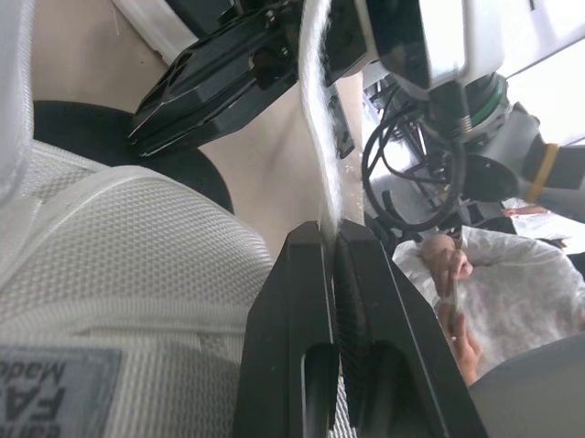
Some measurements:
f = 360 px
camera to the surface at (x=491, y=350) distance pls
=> 84.6 centimeters
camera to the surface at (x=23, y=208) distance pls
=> 8.3 centimeters
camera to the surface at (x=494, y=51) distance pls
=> 10.3 centimeters
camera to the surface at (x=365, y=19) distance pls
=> 13.0 centimeters
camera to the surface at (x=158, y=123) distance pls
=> 13.3 centimeters
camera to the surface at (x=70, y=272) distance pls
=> 7.7 centimeters
